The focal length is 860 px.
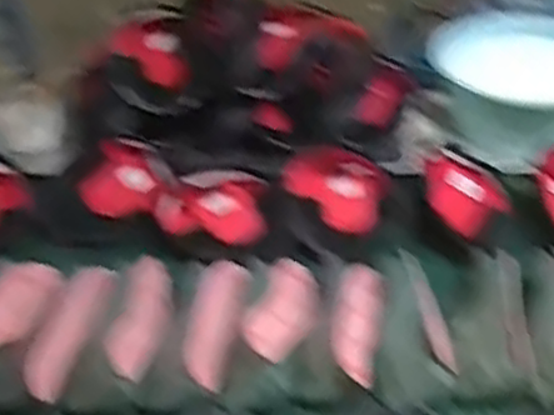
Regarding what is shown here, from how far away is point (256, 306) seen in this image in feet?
3.409

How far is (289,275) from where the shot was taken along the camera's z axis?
1.078 metres

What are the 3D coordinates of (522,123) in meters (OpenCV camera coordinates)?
(0.399, -0.137, 1.373)

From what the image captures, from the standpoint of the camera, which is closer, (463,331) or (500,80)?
(463,331)

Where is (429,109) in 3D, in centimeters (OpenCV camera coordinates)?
(25.1, -16.1, 139.4)

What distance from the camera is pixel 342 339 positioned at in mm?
979

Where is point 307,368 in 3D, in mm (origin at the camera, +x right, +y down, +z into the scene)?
(35, 186, 1003)

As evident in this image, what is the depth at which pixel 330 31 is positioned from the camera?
4.428ft

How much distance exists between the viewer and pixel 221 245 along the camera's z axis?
1250 millimetres

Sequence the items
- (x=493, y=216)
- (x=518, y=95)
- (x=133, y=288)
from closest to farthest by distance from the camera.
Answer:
(x=133, y=288) < (x=493, y=216) < (x=518, y=95)

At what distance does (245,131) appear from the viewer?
1317 millimetres

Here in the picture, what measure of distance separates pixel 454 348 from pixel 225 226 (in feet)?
1.321

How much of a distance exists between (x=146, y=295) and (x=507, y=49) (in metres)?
0.721

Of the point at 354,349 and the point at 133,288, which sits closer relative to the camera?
the point at 354,349

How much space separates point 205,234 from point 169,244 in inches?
2.11

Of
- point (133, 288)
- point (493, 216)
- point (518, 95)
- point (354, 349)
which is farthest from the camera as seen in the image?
point (518, 95)

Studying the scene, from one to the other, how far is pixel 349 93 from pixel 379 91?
5.2 centimetres

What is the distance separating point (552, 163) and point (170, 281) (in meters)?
0.580

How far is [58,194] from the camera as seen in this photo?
127.9 centimetres

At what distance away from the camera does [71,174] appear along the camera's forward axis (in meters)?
1.297

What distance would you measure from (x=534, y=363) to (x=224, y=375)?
358 mm

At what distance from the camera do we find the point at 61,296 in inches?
42.27

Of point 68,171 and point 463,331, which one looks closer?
point 463,331
